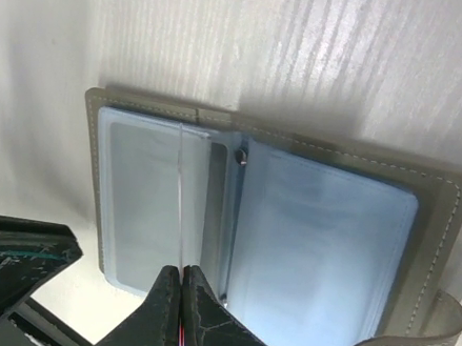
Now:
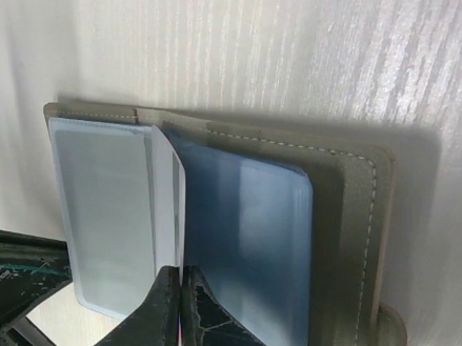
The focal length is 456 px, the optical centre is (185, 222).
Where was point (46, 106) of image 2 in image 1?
[90, 92]
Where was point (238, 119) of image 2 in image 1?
[318, 132]
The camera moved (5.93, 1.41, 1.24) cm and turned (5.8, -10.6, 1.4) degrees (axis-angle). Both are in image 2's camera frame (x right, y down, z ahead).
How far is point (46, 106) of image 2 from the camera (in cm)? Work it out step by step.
Same point in image 1: (90, 92)
Lens distortion: small
Corrected for the turn = (90, 92) rotated by (-5.8, 10.6, -1.4) degrees = (174, 144)
Shift in x = 174 - 46 = 128 px
Pixels from centre = 174 - 185 = -11 px
Depth = (focal length · move right - pixels from centre · move ahead) / shift = (456 · 5.93 - (-11) · 1.24) / 128 = (2704.08 - (-13.64)) / 128 = 2717.72 / 128 = 21.2 cm
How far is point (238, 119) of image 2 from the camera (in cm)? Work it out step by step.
Same point in image 1: (318, 132)
Lens distortion: small
Corrected for the turn = (318, 132) rotated by (-5.8, 10.6, -1.4) degrees = (411, 170)
Shift in x = 411 - 238 = 173 px
Pixels from centre = 411 - 185 = 226 px
Depth = (focal length · move right - pixels from centre · move ahead) / shift = (456 · 5.93 - 226 · 1.24) / 173 = (2704.08 - 280.24) / 173 = 2423.84 / 173 = 14.0 cm
